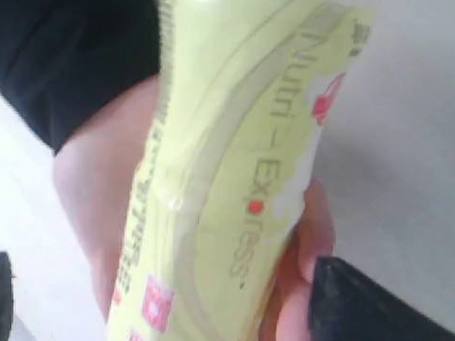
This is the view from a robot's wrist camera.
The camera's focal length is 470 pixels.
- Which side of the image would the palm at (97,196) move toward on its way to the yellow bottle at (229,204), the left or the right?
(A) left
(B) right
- (B)
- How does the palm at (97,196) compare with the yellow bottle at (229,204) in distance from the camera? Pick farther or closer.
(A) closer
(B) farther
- (B)
